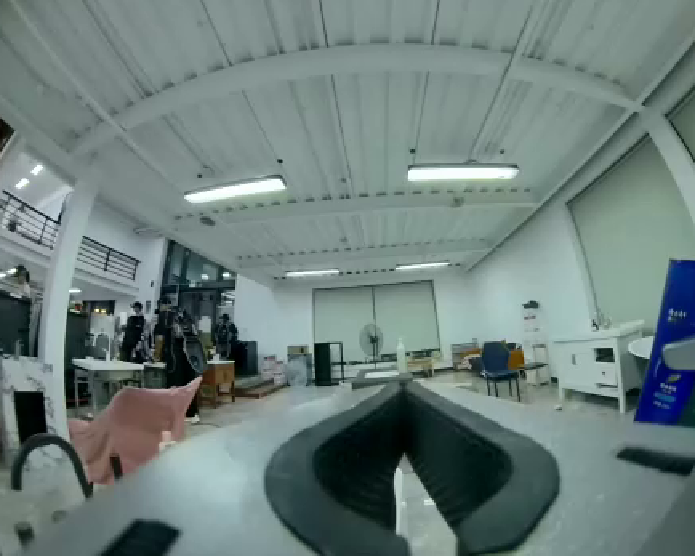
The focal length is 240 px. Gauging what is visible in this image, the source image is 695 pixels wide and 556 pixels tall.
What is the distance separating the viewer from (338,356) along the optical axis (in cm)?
581.1

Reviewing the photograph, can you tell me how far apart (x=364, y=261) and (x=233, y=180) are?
10.937ft

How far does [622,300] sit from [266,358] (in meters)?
7.046

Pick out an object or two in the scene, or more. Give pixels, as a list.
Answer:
- blue bottle [676, 332]

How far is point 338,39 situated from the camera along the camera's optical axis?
1.190 metres

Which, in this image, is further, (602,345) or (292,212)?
(292,212)

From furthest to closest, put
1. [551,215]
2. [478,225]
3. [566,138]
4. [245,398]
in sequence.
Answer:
[245,398]
[478,225]
[551,215]
[566,138]

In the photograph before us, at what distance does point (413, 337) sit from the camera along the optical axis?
5.562 metres

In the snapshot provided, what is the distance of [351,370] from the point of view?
570.4cm

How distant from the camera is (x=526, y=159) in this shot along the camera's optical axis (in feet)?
6.993

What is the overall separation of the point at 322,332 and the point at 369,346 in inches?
46.64

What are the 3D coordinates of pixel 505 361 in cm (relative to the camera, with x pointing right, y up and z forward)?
(216.6, -123.1, 285.9)

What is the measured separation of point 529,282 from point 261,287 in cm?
612.4

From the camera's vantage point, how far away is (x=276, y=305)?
6.246 metres

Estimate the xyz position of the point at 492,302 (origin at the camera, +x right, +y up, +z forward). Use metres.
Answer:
(3.186, -0.582, 4.730)

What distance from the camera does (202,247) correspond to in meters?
4.190

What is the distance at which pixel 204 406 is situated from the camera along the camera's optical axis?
12.570 feet

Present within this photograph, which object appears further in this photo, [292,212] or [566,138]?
[292,212]
